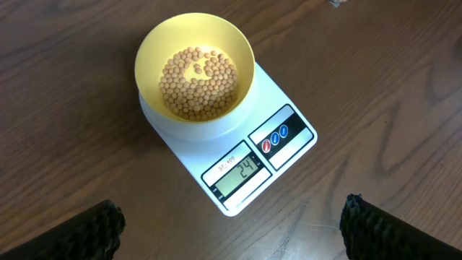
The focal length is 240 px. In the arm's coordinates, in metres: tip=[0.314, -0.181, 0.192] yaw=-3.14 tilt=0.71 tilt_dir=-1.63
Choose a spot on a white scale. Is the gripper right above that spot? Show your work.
White scale: pixel (284, 133)
Spot straight below the gripper: (223, 198)
Gap right in the picture ≈ 0.074 m
Gap up in the picture ≈ 0.077 m
Picture right, in the arm's axes = (cos(yaw), sin(yaw)) = (cos(-3.14), sin(-3.14)) = (-1.000, -0.002)
Picture up, in the arm's axes = (-sin(yaw), cos(yaw)) = (0.002, -1.000)
Move = gap right × picture right + gap up × picture up = 0.074 × (-1.000, -0.002) + 0.077 × (0.002, -1.000) = (-0.074, -0.077) m
New position = tip + move = (0.314, -0.181) + (-0.074, -0.077) = (0.240, -0.258) m
Distance to move = √((-0.074)² + (-0.077)²) = 0.107 m
Lined up (within 0.02 m)? 0.107 ≥ 0.02, so no
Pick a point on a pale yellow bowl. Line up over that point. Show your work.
Pale yellow bowl: pixel (148, 50)
Spot straight below the gripper: (223, 198)
Gap right in the picture ≈ -0.080 m
Gap up in the picture ≈ 0.145 m
Picture right, in the arm's axes = (cos(yaw), sin(yaw)) = (cos(-3.14), sin(-3.14)) = (-1.000, -0.002)
Picture up, in the arm's axes = (-sin(yaw), cos(yaw)) = (0.002, -1.000)
Move = gap right × picture right + gap up × picture up = -0.080 × (-1.000, -0.002) + 0.145 × (0.002, -1.000) = (0.080, -0.145) m
New position = tip + move = (0.314, -0.181) + (0.080, -0.145) = (0.394, -0.326) m
Distance to move = √(0.080² + (-0.145)²) = 0.166 m
Lined up already (within 0.02 m)? 0.166 ≥ 0.02, so no
